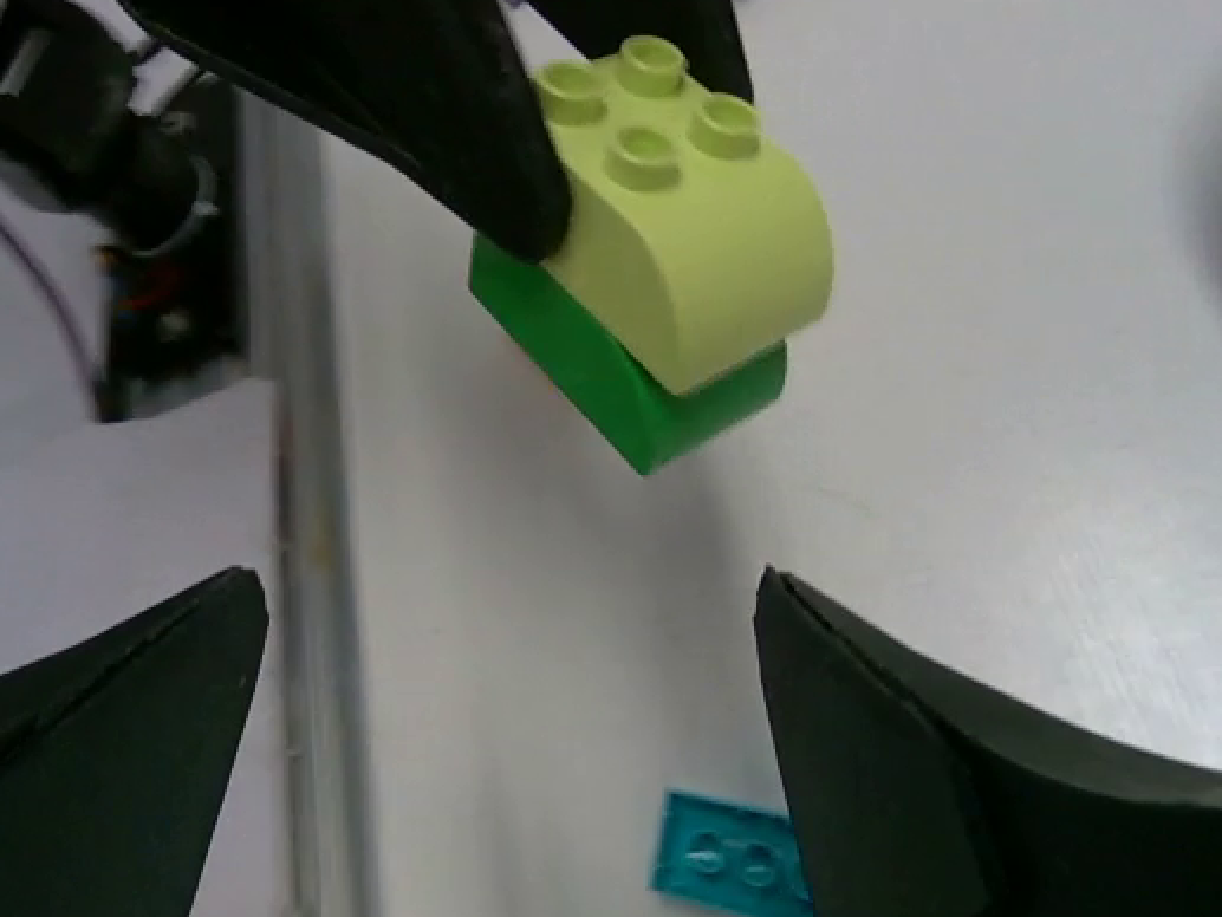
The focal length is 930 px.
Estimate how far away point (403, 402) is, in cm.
42.3
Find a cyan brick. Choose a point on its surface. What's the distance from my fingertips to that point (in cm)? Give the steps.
Where the fingertips would meet: pixel (510, 592), depth: about 14.9 cm
Cyan brick: pixel (738, 859), depth: about 28.1 cm
Ahead = object depth - fingertip depth = 28.1 - 14.9 = 13.2 cm
Right of the fingertips: about 6.4 cm
Down from the fingertips: about 9.6 cm
Distance = sqrt(ahead^2 + right^2 + down^2) = sqrt(13.2^2 + 6.4^2 + 9.6^2) = 17.5 cm
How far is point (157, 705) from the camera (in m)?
0.11
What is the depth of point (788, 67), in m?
0.40
